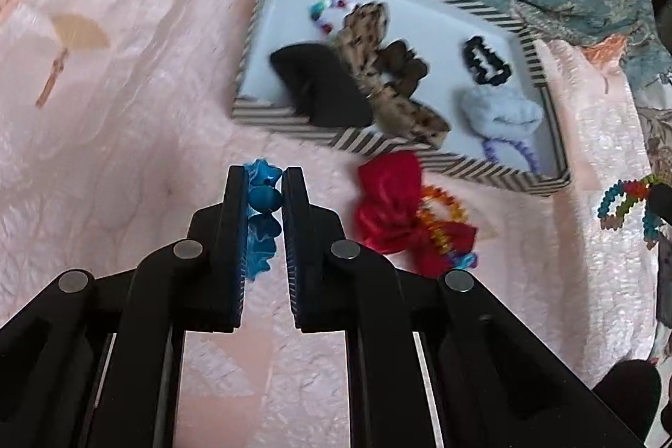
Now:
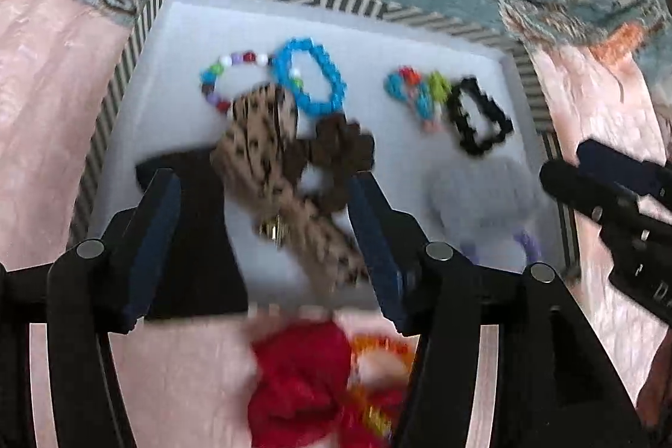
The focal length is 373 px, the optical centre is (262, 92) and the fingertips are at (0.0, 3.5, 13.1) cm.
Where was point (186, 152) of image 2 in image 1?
[309, 44]
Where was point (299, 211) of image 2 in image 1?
[383, 90]
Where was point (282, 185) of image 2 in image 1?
[373, 72]
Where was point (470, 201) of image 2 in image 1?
[491, 105]
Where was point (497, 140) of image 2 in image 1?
[501, 79]
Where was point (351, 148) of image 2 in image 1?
[409, 66]
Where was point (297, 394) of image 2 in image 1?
[388, 210]
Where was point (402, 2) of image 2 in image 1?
out of view
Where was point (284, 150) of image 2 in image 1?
[376, 50]
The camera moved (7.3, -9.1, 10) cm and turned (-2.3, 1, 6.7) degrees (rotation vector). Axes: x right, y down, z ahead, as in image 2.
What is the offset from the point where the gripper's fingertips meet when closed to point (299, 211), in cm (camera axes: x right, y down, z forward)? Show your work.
Same point in image 1: (383, 90)
Lens distortion: small
With the camera's turn undone = (383, 90) rotated by (2.3, -1, -6.7) degrees = (374, 61)
Parallax in y = 61 - 211 = -150 px
Pixels from centre = 61 - 92 = -31 px
Depth = (focal length · move down - pixels from centre · move ahead) / parallax = (373 · (-9.1) - (-31) · 10) / (-150) = (-3394.3 - (-310)) / (-150) = -3084.3 / (-150) = 20.6 cm
Right of the camera ≈ 2.1 cm
Down from the camera ≈ 6.8 cm
Offset = (right, down, depth) - fingertips = (2.1, 6.8, 20.6) - (0.0, 3.5, 13.1) = (2.1, 3.3, 7.5) cm
Between the fingers? no
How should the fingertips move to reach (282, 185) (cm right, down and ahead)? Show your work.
Same point in image 1: (373, 72)
Lens distortion: small
With the camera's turn undone = (373, 72) rotated by (2.3, -1, -6.7) degrees = (362, 45)
Parallax in y = 45 - 185 = -140 px
Pixels from centre = 45 - 92 = -47 px
Depth = (focal length · move down - pixels from centre · move ahead) / parallax = (373 · (-9.1) - (-47) · 10) / (-140) = (-3394.3 - (-470)) / (-140) = -2924.3 / (-140) = 20.9 cm
Right of the camera = (x - centre x) · depth / focal length = (282 - 262) · 20.9 / 373 = 1.1 cm
Down from the camera = (y - centre y) · depth / focal length = (185 - 92) · 20.9 / 373 = 5.2 cm
Offset = (right, down, depth) - fingertips = (1.1, 5.2, 20.9) - (0.0, 3.5, 13.1) = (1.1, 1.7, 7.8) cm
Between the fingers? no
